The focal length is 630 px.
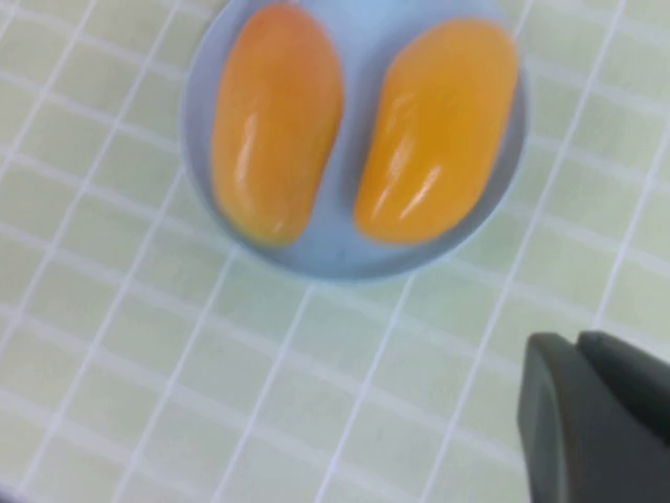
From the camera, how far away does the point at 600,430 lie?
8.2 cm

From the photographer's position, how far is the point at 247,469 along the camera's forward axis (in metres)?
0.35

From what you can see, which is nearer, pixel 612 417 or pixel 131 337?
pixel 612 417

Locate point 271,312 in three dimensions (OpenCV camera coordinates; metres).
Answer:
(-0.035, 0.027, 0.362)

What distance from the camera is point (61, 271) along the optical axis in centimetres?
37.4

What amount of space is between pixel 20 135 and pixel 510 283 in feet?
1.00

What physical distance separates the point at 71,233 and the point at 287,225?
0.454ft

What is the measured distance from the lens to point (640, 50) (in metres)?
0.38

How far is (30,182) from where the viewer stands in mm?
386

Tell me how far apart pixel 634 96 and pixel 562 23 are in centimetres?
6.2

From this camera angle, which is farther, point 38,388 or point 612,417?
point 38,388

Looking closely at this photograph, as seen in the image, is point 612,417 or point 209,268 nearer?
point 612,417

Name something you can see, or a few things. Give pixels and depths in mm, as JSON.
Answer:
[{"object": "blue plate", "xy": [356, 257], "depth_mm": 350}]

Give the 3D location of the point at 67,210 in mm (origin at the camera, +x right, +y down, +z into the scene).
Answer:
(-157, -32, 378)

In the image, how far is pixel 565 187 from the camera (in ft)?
1.22

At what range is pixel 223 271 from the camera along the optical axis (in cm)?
36.9

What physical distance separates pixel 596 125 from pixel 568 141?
0.02 m

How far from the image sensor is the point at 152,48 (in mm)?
393
